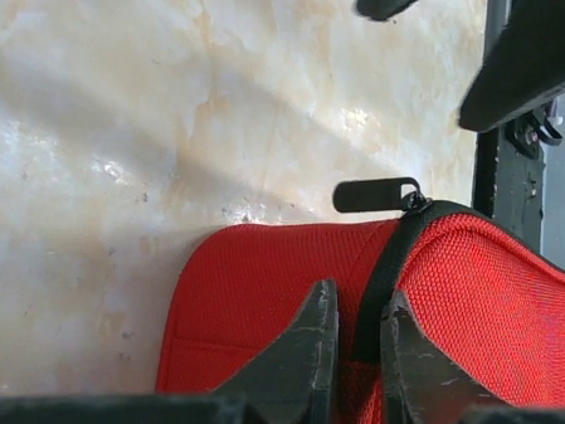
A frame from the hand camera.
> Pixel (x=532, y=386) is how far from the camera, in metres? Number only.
0.196
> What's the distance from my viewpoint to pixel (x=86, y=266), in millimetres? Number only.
178
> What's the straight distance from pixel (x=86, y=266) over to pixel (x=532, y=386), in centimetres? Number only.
16.5
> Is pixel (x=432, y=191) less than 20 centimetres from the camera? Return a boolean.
False
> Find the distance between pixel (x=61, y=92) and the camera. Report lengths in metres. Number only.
0.176
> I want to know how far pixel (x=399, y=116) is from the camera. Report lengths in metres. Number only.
0.329
